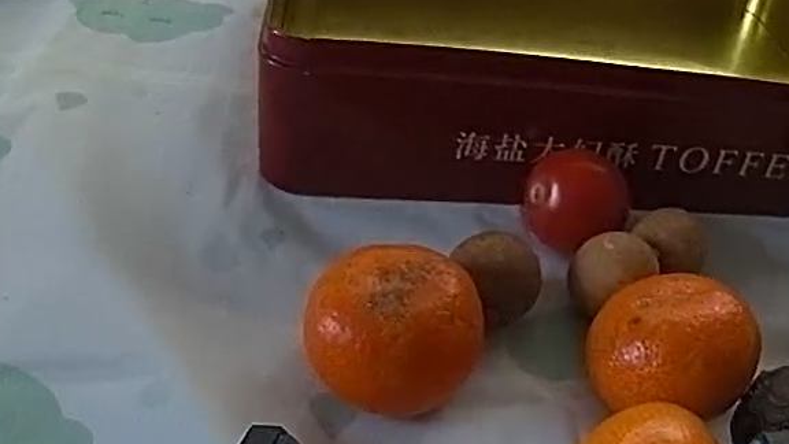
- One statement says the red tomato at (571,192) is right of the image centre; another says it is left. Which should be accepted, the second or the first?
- The first.
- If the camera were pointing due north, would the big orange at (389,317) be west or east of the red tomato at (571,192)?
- West.
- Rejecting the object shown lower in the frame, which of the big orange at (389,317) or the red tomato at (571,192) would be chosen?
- The red tomato.
